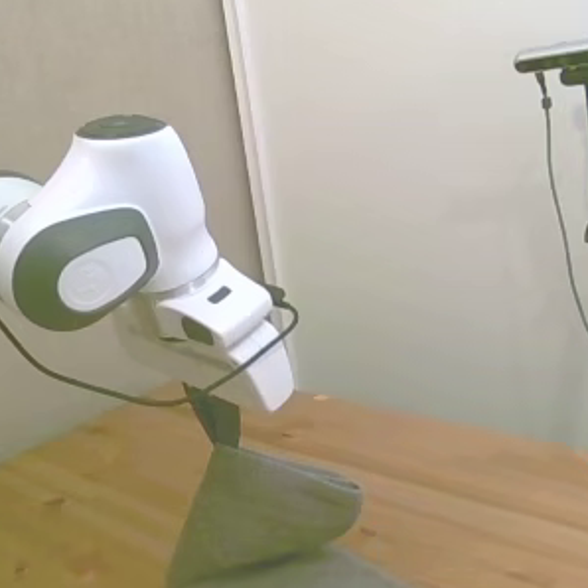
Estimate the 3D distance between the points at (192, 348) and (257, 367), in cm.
8.1
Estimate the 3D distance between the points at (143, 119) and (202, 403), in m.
0.284
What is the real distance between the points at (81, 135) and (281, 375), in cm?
25.0
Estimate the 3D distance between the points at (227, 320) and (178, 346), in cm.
10.1
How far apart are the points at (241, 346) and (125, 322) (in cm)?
16.0
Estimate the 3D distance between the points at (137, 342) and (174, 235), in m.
0.175
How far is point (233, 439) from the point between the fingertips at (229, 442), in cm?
1.3
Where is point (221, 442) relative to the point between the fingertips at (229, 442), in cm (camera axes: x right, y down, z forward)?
-0.6, -0.3, -1.5
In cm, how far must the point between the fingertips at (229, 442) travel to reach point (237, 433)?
1.7
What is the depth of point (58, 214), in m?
0.546
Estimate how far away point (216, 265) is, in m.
0.649
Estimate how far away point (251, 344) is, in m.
0.632
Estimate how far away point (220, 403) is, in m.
0.721
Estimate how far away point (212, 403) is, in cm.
72.8
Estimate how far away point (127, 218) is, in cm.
56.3
